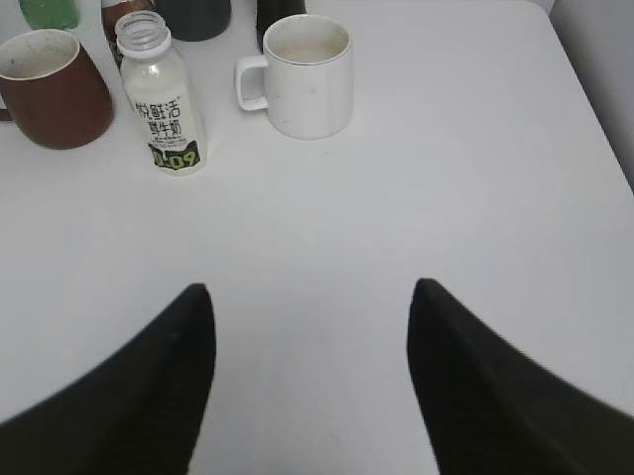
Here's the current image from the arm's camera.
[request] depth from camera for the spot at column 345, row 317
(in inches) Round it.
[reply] 14 inches
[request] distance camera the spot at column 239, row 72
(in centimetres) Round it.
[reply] 44 centimetres
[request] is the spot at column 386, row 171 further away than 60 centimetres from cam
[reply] No
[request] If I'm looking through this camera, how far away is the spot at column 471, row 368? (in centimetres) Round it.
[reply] 8 centimetres
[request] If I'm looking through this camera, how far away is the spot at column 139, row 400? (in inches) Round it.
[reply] 3 inches
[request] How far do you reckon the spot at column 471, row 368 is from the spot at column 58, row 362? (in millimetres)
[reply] 345 millimetres
